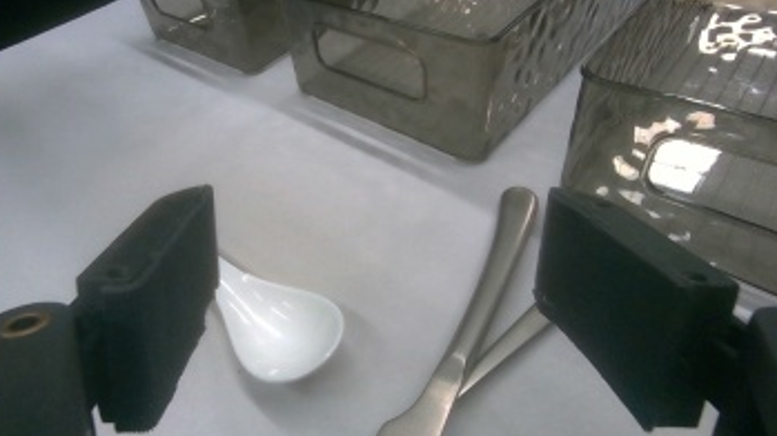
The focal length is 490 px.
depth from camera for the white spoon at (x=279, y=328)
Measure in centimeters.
~21.4 centimeters

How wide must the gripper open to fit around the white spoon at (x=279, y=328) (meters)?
~0.042 meters

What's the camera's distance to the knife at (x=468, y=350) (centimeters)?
~19.0 centimeters

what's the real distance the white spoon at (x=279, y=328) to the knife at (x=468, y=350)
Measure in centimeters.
~8.1 centimeters

